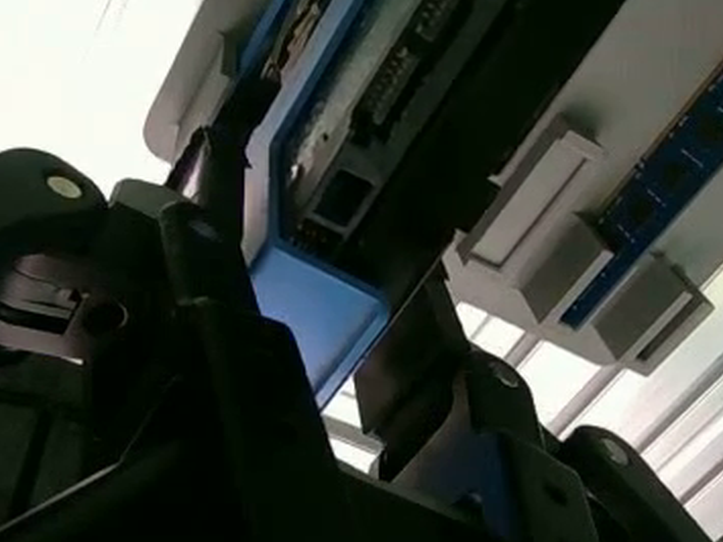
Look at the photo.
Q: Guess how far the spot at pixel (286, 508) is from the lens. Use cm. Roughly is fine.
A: It's about 7 cm away.
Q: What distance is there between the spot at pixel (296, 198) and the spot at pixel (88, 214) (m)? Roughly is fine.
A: They're about 0.03 m apart.
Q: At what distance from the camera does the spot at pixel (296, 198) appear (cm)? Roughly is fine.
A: The camera is 12 cm from the spot at pixel (296, 198).
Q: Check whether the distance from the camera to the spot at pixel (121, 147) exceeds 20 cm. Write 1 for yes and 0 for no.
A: 1
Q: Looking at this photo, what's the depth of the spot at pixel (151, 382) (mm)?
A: Around 94 mm.
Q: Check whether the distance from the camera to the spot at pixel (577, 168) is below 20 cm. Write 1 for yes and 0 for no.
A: 0
